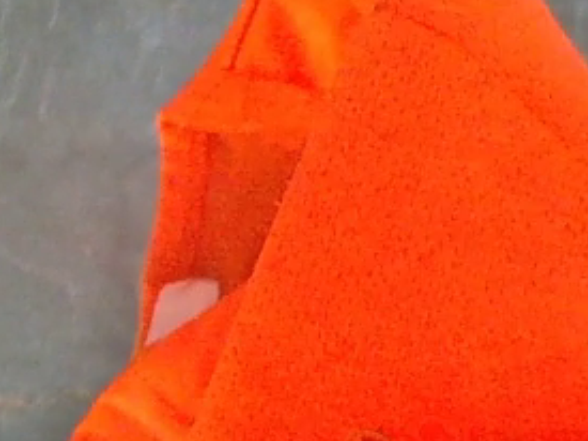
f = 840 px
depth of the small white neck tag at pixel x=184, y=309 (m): 0.218
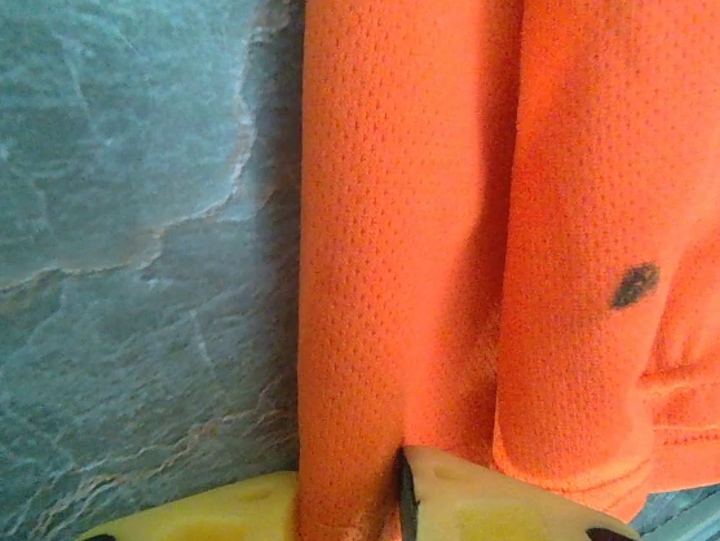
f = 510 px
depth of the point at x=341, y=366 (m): 0.073
